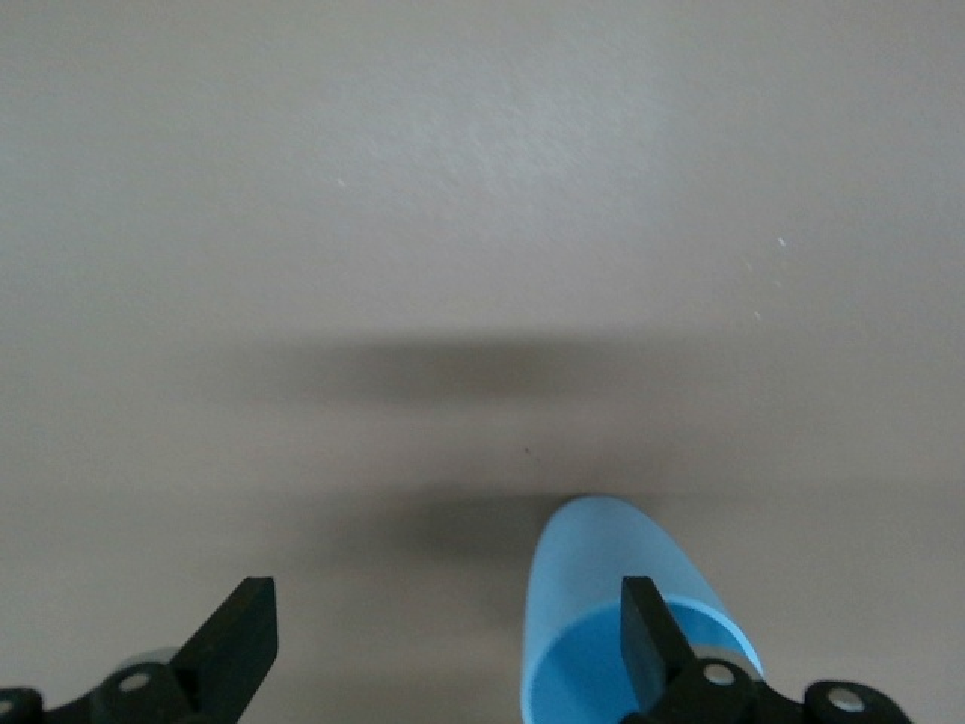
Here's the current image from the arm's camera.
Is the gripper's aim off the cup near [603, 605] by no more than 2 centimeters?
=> no
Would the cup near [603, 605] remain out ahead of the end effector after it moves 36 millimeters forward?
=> no
